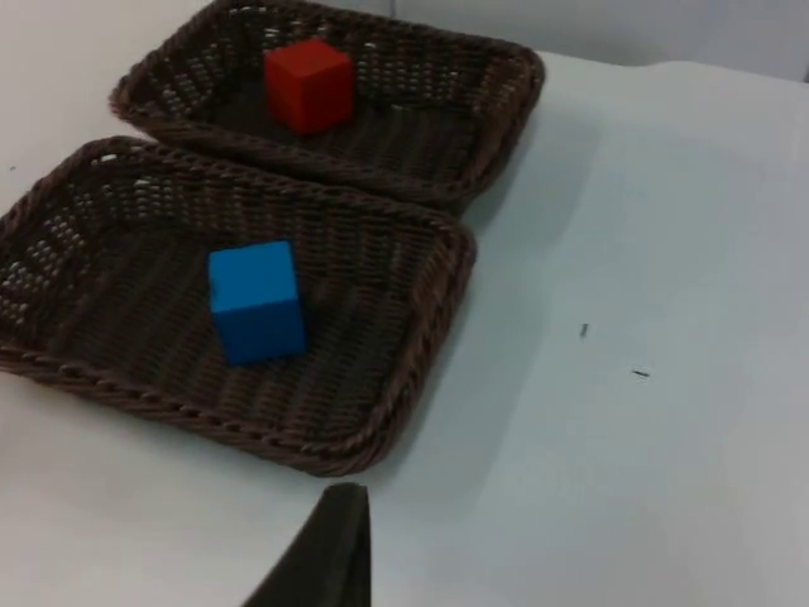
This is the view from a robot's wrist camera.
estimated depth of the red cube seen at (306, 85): 579 mm
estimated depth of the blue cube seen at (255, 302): 440 mm
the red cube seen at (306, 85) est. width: 71 mm
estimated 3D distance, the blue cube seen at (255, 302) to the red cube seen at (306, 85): 218 mm
